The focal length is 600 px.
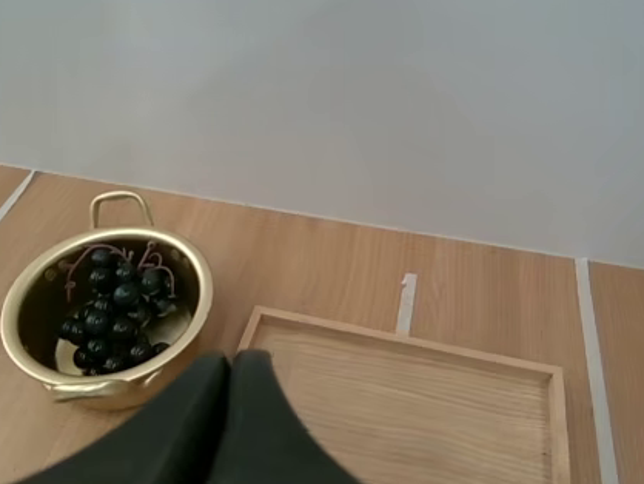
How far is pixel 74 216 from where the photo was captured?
645 millimetres

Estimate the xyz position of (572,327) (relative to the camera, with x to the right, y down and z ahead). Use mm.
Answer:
(225, 77, 546)

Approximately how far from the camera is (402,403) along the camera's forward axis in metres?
0.482

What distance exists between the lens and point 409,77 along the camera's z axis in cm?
50.5

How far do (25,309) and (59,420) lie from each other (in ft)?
0.306

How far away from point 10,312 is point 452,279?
0.391m

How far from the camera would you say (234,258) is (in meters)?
0.604

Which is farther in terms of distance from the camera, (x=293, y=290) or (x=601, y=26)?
(x=293, y=290)

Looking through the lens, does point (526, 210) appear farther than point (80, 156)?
No

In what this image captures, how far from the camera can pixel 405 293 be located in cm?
57.3

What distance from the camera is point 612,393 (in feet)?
1.638

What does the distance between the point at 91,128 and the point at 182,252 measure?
21.6cm

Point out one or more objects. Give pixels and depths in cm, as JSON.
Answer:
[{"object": "tray", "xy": [421, 433], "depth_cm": 46.5}, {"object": "pot", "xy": [22, 342], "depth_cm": 44.8}]

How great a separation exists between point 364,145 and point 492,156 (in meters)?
0.117

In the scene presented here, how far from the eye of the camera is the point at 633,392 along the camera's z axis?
499 millimetres

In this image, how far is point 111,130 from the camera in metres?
0.625

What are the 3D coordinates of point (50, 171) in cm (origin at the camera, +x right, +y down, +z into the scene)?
(-32.3, -8.3, 69.4)

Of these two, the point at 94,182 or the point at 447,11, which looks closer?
the point at 447,11
